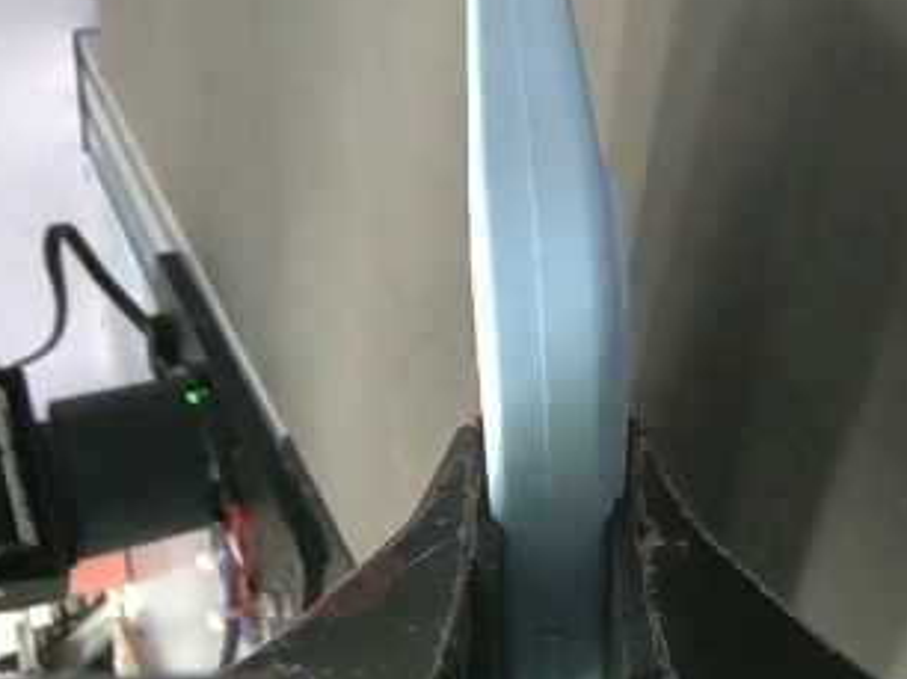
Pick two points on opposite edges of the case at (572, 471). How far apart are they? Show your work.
Actual span ≈ 1.2 cm
Edges: (487, 477), (623, 468)
Apparent span = √((623 - 487)² + (477 - 468)²) = 136 px
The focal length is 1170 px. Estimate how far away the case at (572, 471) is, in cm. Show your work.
Distance from the camera = focal length · actual span / apparent span = 1170 · 1.2 / 136 = 10.3 cm
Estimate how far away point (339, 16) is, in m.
0.292
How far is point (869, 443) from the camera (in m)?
0.152
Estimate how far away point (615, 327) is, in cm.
9.9
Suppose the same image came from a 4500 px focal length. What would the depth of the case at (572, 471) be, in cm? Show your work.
Distance from the camera = focal length · actual span / apparent span = 4500 · 1.2 / 136 = 39.7 cm
